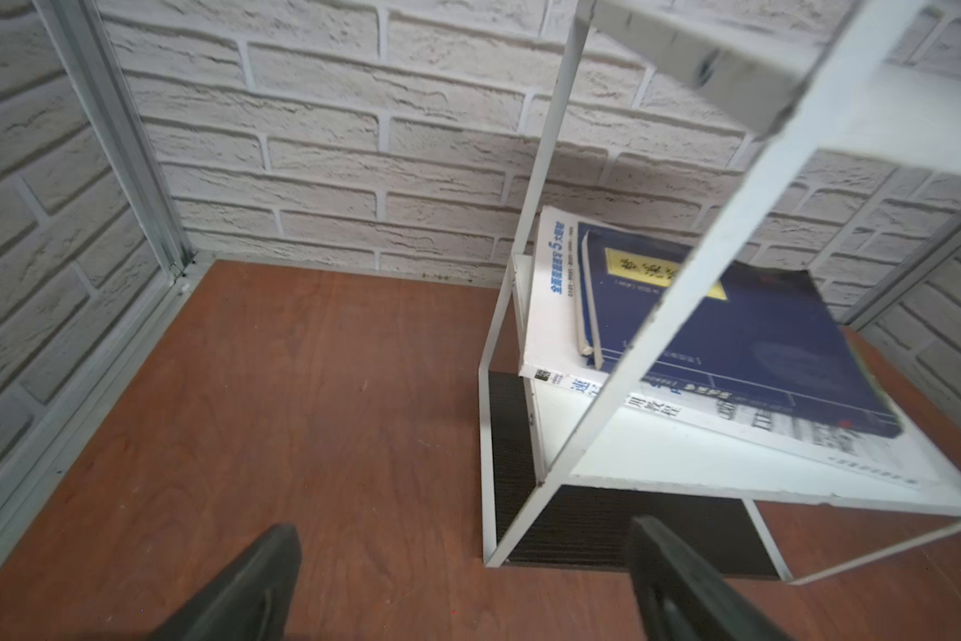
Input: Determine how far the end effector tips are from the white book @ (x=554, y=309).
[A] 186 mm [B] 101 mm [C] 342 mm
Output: [A]
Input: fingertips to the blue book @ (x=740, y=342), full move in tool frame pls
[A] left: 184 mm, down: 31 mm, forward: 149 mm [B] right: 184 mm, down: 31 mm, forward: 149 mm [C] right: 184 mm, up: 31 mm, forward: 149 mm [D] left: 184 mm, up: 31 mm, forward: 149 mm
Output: [B]
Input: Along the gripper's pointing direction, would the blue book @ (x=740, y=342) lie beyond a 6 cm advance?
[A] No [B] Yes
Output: [B]
